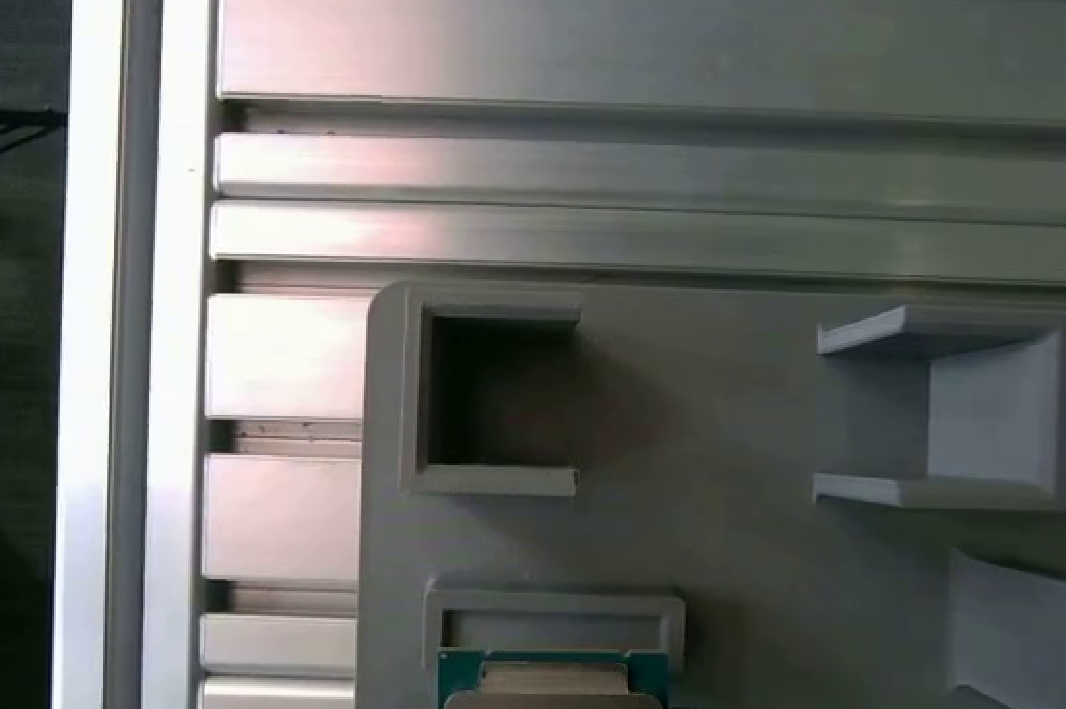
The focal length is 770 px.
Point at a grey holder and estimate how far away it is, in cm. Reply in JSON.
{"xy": [960, 390], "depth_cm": 17.1}
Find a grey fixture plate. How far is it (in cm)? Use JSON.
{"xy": [696, 409], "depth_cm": 18.3}
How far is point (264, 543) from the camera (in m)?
0.19
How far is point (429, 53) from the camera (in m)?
0.19
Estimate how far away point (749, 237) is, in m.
0.19
